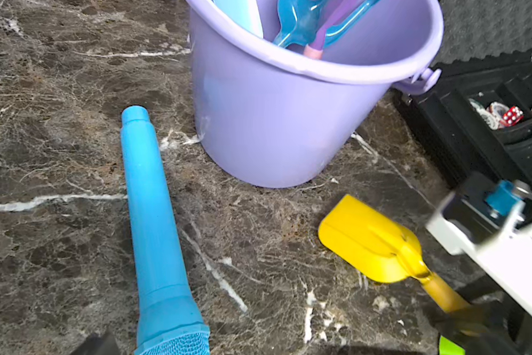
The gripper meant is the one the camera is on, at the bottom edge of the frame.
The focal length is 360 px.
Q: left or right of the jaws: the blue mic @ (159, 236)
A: left
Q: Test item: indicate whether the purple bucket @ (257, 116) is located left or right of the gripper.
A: left
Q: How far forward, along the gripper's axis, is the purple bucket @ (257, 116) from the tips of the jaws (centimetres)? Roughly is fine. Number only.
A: 18
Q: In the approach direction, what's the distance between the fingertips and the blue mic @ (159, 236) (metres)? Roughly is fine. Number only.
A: 0.15
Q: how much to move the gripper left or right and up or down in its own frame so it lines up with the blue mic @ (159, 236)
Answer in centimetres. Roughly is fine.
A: left by 10; down by 9
